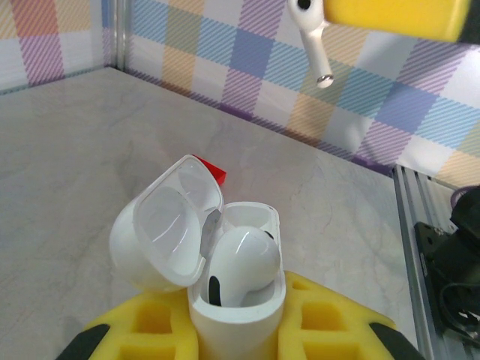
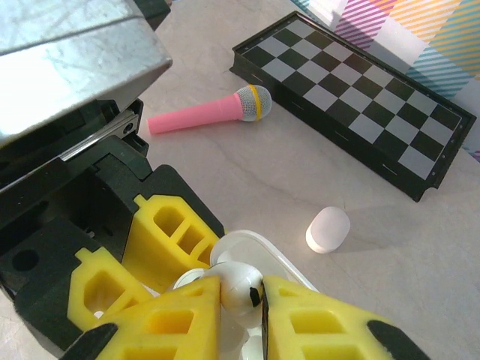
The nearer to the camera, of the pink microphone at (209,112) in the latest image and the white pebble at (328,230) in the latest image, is the white pebble.
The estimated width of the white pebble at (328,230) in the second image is 4.1 centimetres.
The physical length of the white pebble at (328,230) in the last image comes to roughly 6.1 centimetres.
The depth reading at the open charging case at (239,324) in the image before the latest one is 5.4 centimetres.
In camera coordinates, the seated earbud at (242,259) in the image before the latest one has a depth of 6.0 centimetres.
